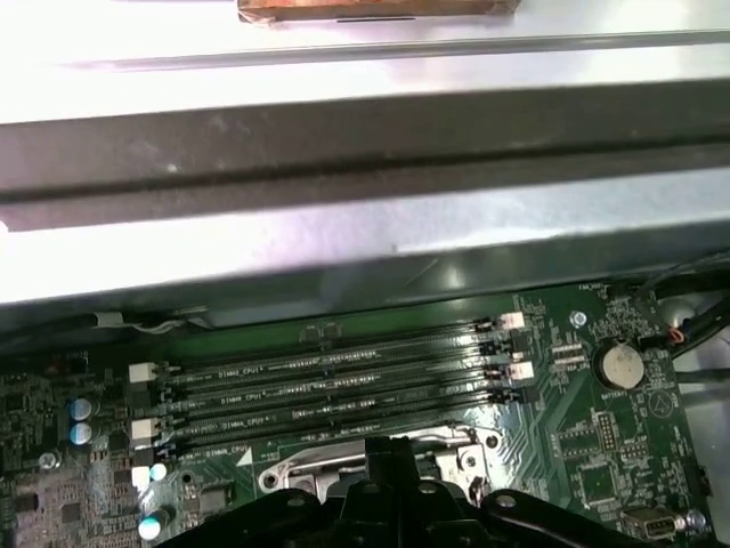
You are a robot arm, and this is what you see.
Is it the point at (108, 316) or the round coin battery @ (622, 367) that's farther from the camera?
round coin battery @ (622, 367)
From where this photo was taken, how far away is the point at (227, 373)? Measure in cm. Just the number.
18.5
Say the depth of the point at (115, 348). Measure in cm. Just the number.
18.3
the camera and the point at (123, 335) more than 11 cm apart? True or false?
True
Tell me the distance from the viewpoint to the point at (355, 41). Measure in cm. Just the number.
24.6
